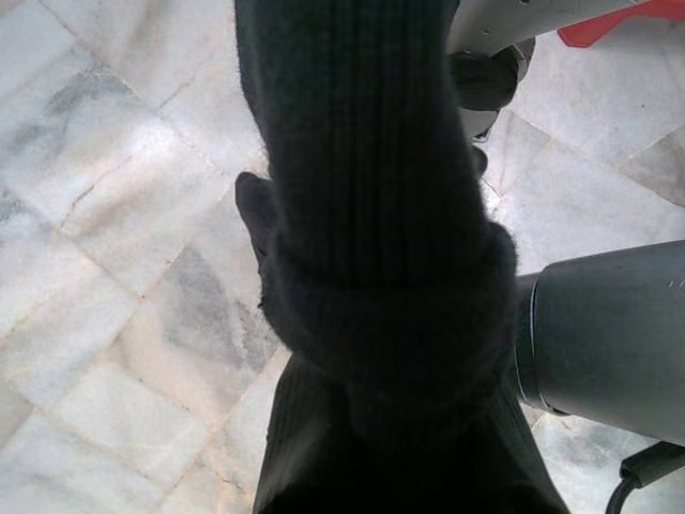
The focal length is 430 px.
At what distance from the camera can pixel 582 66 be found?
28.70 inches

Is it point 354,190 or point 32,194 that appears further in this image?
point 32,194

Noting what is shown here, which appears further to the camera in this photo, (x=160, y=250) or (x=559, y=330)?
(x=160, y=250)

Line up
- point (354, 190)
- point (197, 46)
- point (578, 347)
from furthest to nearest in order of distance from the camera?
point (197, 46) > point (578, 347) > point (354, 190)

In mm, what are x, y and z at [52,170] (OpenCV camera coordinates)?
(-483, -150, 712)

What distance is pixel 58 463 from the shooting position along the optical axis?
0.725m

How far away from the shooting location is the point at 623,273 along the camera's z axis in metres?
0.175

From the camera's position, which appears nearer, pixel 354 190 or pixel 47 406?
pixel 354 190

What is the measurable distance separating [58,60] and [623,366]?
2.866ft

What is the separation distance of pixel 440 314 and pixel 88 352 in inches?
31.81

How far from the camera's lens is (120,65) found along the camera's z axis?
0.706 meters

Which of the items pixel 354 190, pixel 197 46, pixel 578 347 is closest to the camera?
pixel 354 190

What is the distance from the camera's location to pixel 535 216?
738 mm

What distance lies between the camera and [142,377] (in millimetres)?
724

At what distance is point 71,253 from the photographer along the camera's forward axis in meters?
0.717

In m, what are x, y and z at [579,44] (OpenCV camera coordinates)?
(0.405, -0.367, 0.719)

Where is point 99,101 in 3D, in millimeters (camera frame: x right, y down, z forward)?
(-404, -265, 708)

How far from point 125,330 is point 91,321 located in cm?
5.9

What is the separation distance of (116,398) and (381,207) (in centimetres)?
80.8

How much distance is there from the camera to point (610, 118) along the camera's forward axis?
735mm

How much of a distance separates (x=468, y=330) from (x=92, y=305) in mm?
793

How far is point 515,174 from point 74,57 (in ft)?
2.514

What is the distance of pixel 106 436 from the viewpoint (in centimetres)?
72.5
